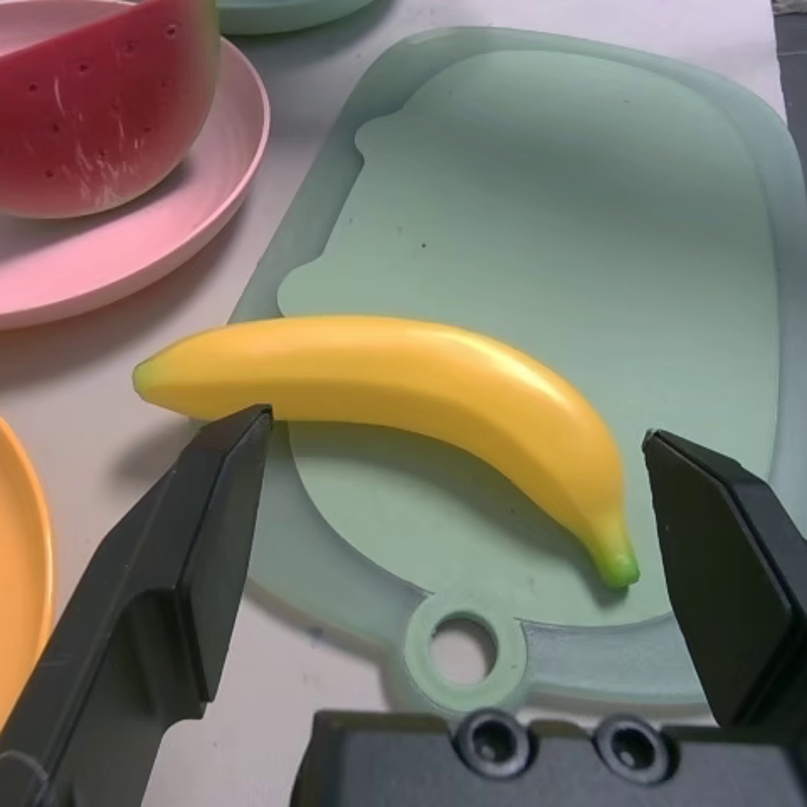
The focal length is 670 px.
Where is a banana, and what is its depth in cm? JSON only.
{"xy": [443, 382], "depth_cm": 19.8}
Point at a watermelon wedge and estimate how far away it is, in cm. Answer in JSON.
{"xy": [61, 108], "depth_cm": 23.4}
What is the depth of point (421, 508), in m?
0.206
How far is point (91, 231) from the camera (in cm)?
26.5
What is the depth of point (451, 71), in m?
0.350
